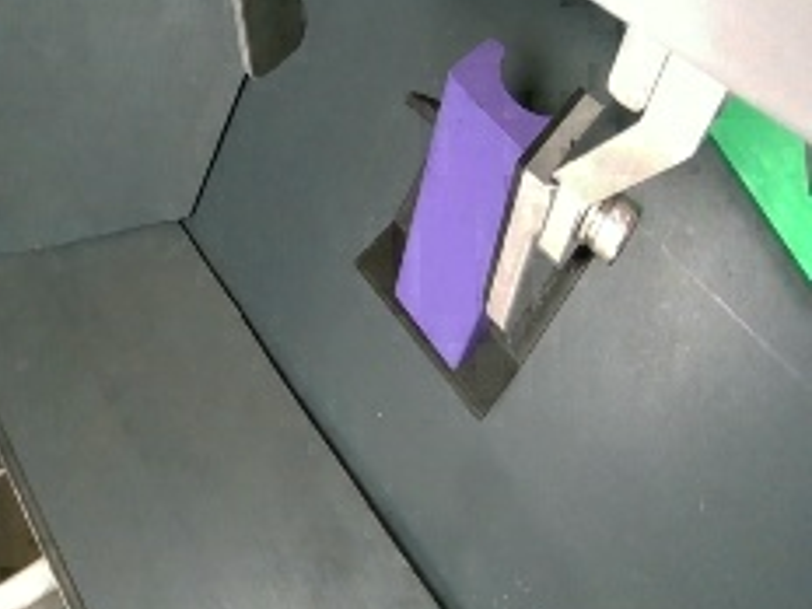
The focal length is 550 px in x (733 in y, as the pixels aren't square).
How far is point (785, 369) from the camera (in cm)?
29.6
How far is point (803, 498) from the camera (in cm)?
29.6
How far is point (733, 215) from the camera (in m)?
0.30
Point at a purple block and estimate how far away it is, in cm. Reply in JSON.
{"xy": [481, 134], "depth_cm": 25.7}
